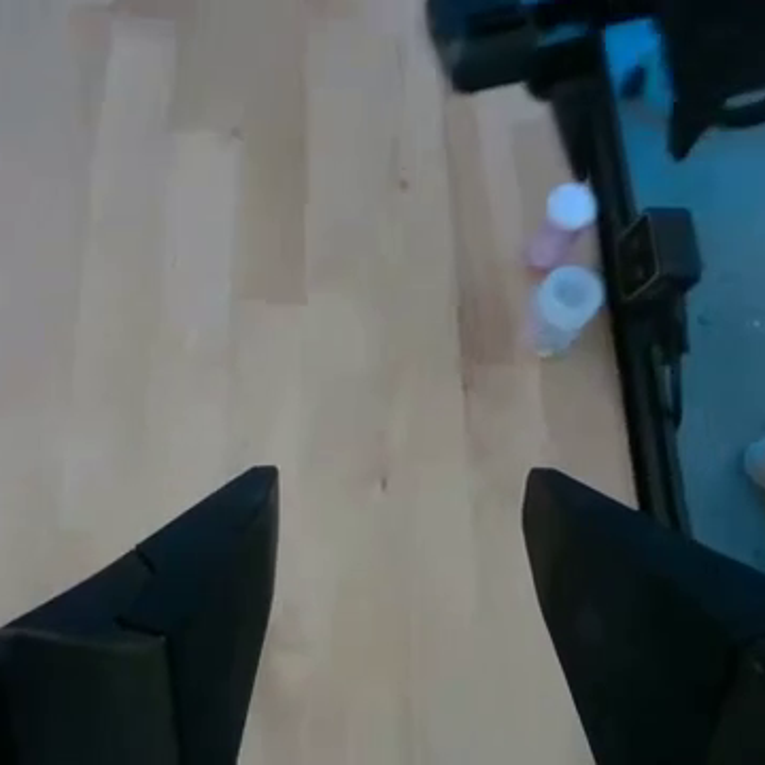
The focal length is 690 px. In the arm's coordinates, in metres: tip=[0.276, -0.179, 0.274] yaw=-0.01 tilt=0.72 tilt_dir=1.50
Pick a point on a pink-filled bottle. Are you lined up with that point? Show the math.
Pink-filled bottle: pixel (572, 205)
Where the gripper would land if it went straight down: (336, 614)
Error right in the picture ≈ 0.129 m
Error up in the picture ≈ 0.211 m
Picture right, in the arm's axes = (cos(yaw), sin(yaw)) = (cos(-0.01), sin(-0.01)) = (1.000, -0.010)
Picture up, in the arm's axes = (-sin(yaw), cos(yaw)) = (0.010, 1.000)
Move = error right × picture right + error up × picture up = 0.129 × (1.000, -0.010) + 0.211 × (0.010, 1.000) = (0.131, 0.210) m
Goal = tip + move = (0.276, -0.179) + (0.131, 0.210) = (0.407, 0.031) m
Distance to move = √(0.131² + 0.210²) = 0.248 m
Lined up (within 0.02 m)? 0.248 ≥ 0.02, so no
